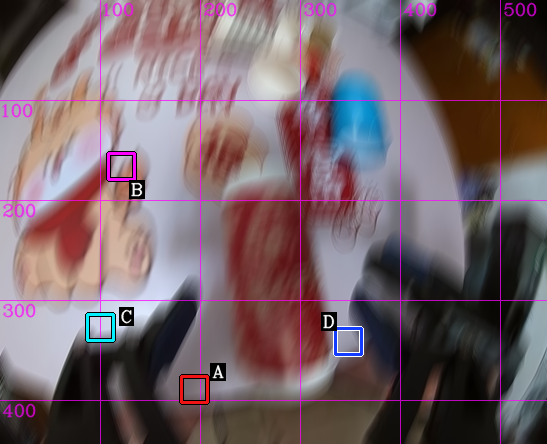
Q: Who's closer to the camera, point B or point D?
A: Point B.
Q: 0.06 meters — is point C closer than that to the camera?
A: No.
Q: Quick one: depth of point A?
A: 0.17 meters.
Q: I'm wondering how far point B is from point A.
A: 0.25 meters.
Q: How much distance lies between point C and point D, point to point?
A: 0.30 meters.
